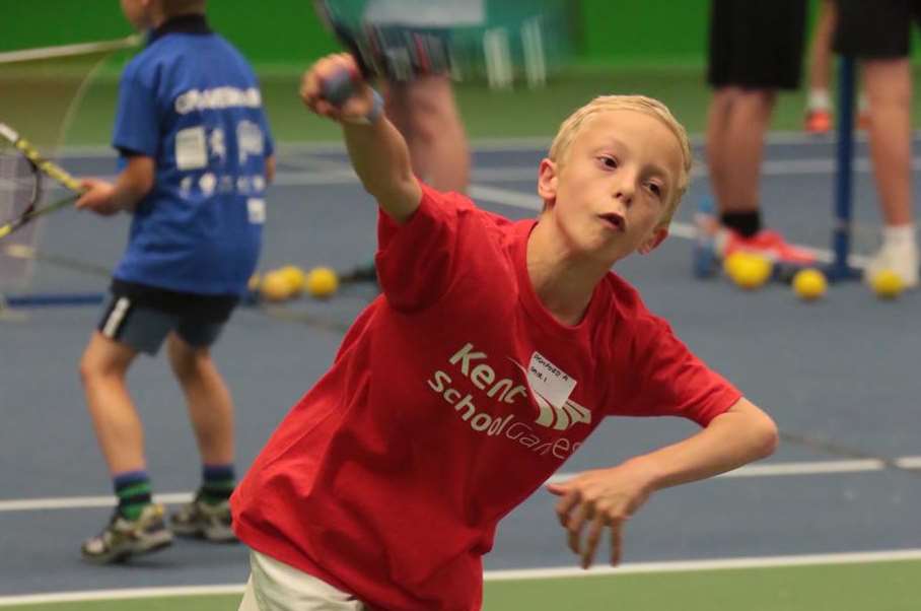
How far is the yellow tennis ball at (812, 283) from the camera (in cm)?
1378.1
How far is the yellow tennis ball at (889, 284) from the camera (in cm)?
1375.8
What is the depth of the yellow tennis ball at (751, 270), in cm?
1419.5
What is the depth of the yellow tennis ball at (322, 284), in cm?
1371.1
